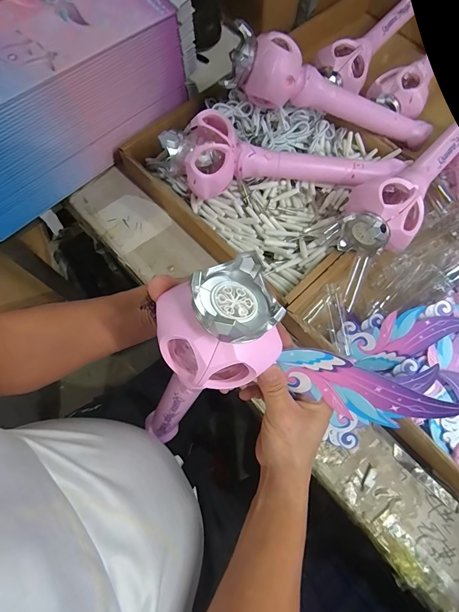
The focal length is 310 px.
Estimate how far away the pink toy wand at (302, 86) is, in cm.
50.4
